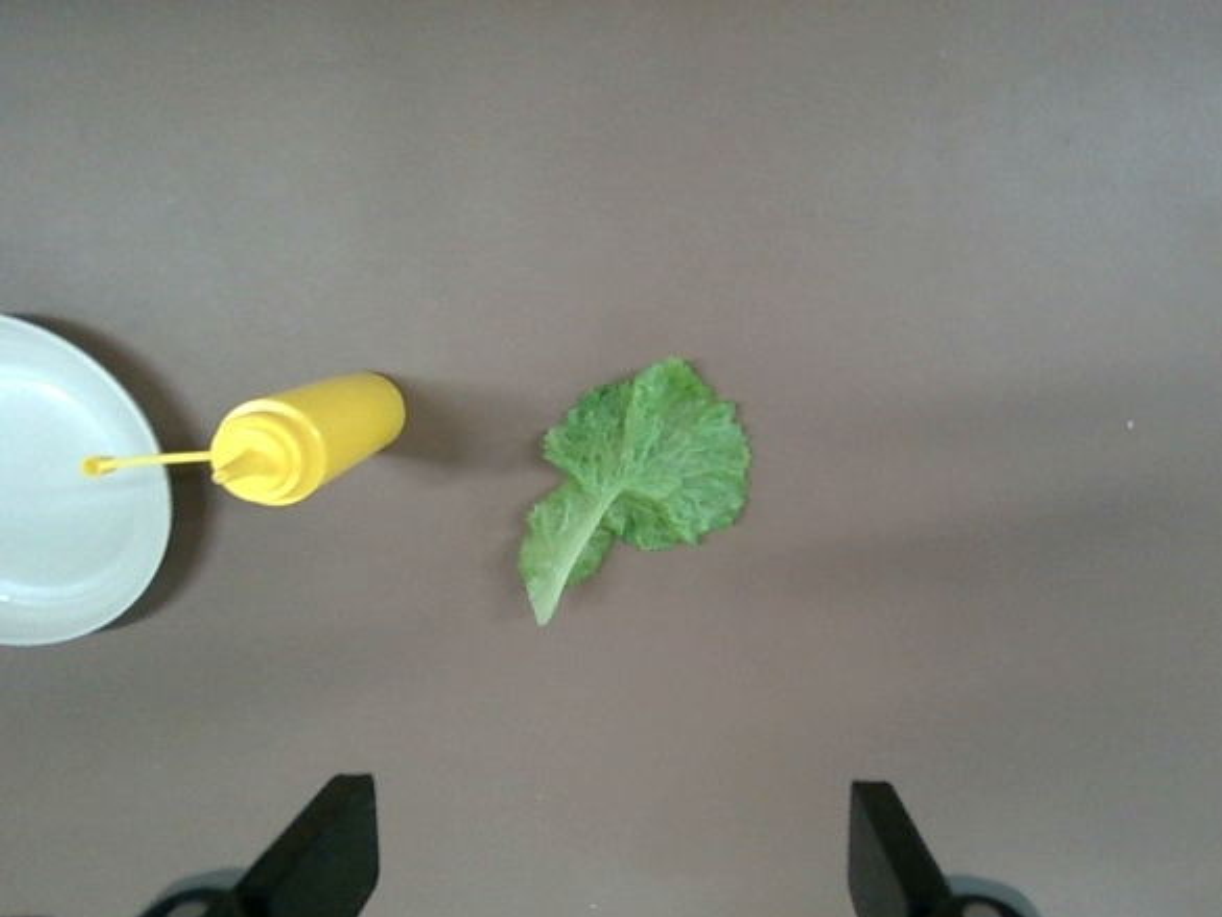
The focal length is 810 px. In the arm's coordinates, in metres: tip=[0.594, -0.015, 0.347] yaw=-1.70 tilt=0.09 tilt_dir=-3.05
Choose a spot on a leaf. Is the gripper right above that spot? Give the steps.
Leaf: pixel (652, 454)
Going straight down, the gripper lands at: (638, 492)
Gap right in the image ≈ 0.009 m
Gap up in the image ≈ 0.022 m
Image right, in the arm's axes = (cos(yaw), sin(yaw)) = (cos(-1.70), sin(-1.70)) = (-0.129, -0.992)
Image up, in the arm's axes = (-sin(yaw), cos(yaw)) = (0.992, -0.129)
Move = gap right * image right + gap up * image up = 0.009 * (-0.129, -0.992) + 0.022 * (0.992, -0.129) = (0.021, -0.012) m
Goal = tip + move = (0.594, -0.015) + (0.021, -0.012) = (0.615, -0.027) m
Distance to move = sqrt(0.021^2 + (-0.012)^2) = 0.024 m
Lined up (within 0.02 m)? 0.024 >= 0.02, so no
